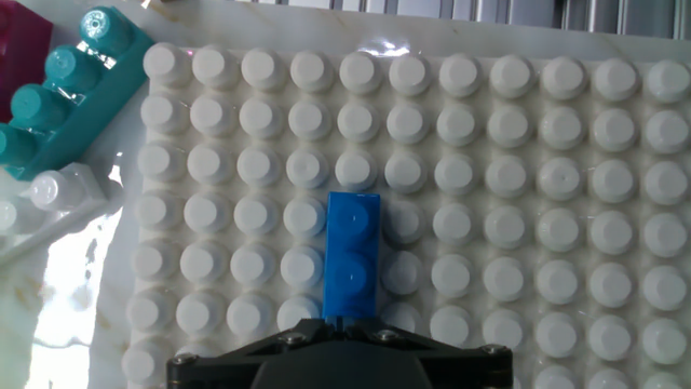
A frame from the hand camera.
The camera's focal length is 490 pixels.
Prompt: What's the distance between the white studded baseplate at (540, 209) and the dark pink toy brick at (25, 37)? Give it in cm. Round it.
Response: 37 centimeters.

